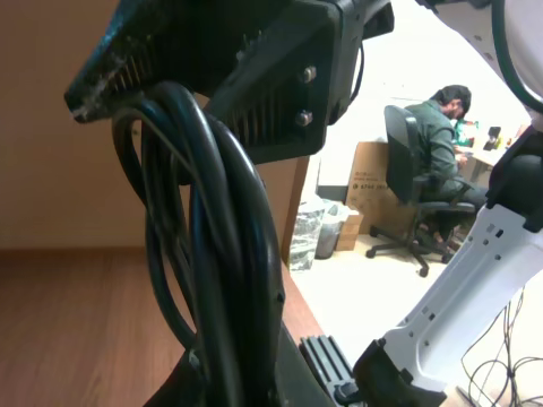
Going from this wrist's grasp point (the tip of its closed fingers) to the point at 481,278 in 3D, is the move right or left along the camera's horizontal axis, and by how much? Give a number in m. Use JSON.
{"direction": "right", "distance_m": 0.209}

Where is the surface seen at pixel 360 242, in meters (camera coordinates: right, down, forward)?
(0.675, 0.298, 2.852)

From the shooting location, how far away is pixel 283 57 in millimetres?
131

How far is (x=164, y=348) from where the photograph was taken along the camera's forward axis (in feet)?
1.93

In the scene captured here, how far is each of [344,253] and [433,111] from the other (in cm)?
110.1

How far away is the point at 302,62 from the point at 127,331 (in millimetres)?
602

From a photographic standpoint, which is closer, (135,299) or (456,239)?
(135,299)

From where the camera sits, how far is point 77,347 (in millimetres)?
562

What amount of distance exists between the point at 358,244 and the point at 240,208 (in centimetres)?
285.0

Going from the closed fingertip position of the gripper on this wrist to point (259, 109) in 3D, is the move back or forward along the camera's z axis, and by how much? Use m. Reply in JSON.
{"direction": "forward", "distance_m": 0.047}

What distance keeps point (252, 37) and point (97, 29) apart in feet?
2.11

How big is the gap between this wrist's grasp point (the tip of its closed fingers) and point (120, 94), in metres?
0.12

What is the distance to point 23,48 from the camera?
25.49 inches

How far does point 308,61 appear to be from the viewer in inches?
5.46

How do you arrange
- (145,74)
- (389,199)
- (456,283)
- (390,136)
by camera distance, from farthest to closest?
(389,199), (390,136), (456,283), (145,74)

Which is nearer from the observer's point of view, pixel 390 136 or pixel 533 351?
pixel 533 351

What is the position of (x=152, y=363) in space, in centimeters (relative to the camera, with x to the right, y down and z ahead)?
(-18.5, 24.8, 55.7)

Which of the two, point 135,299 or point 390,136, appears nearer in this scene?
point 135,299

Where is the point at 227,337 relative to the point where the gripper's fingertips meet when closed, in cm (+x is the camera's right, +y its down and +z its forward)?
(-0.1, -1.1, -3.3)

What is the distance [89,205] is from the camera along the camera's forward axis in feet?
2.59

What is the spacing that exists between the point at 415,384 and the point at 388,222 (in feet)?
8.65

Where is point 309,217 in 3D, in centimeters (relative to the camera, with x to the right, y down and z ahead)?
(23.2, 8.8, 230.9)

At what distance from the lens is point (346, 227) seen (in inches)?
103.44

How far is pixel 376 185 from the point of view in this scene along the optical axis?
109.63 inches

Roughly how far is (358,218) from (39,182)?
2.18 m

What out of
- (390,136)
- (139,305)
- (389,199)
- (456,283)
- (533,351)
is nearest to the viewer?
(456,283)

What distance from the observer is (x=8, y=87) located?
2.186ft
